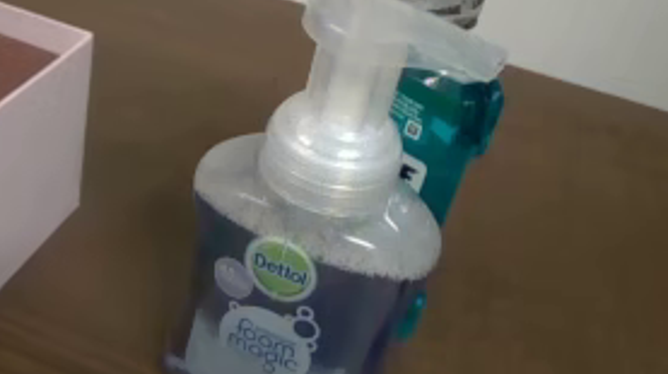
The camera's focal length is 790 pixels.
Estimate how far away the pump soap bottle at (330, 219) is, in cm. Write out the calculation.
Actual span ≈ 8.0 cm
Endpoints: (199, 168), (435, 260)
Span in the image = sqrt((435 - 199)^2 + (260 - 168)^2) = 253 px
Distance from the camera = focal length * actual span / span in the image = 790 * 8.0 / 253 = 25.0 cm
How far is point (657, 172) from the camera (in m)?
0.525
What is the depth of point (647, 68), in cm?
60.7
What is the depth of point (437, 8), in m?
0.270
